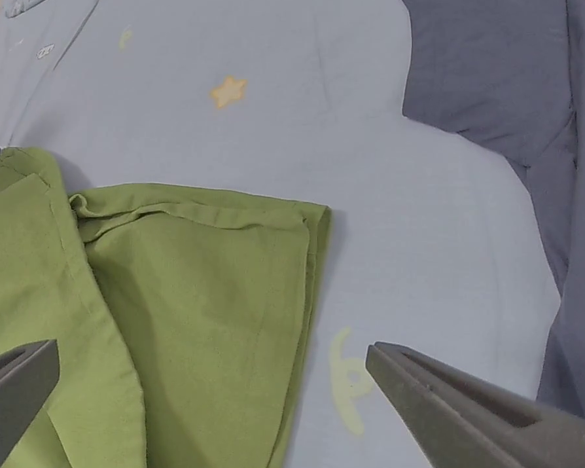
Which one is closer up, the spot at pixel (156, 172) or the spot at pixel (178, 228)?
Answer: the spot at pixel (178, 228)
Which is at a greater distance from the camera, the spot at pixel (124, 52) or the spot at pixel (287, 82)?
Answer: the spot at pixel (124, 52)
Is the spot at pixel (220, 362) in excess of 10 centimeters from the lens? Reply YES or NO.
Answer: YES
How far does the camera sit from the spot at pixel (141, 445)?
Answer: 15.5 centimeters
How much distance lies between the spot at pixel (156, 172) and the spot at pixel (141, 445), point to point?
Answer: 19.3 centimeters
Give the depth of the spot at pixel (12, 463) relative to the camera.
Answer: 16.4 centimeters
